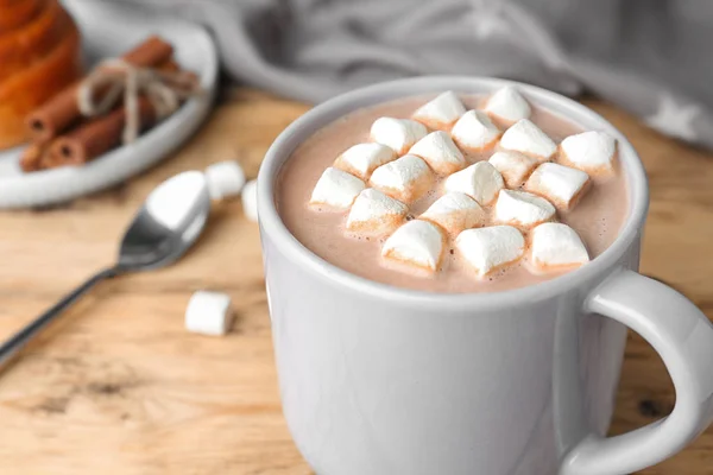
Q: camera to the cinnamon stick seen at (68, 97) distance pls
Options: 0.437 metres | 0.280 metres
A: 0.437 metres
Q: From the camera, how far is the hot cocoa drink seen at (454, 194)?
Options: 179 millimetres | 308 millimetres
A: 308 millimetres
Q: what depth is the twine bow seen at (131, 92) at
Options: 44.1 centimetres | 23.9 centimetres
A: 44.1 centimetres
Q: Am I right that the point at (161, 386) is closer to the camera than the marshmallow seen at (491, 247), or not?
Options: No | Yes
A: No
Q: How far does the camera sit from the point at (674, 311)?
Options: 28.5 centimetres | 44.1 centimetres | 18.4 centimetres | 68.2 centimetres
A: 28.5 centimetres
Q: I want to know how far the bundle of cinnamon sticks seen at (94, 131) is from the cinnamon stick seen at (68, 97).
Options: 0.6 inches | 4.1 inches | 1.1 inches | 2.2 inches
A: 0.6 inches
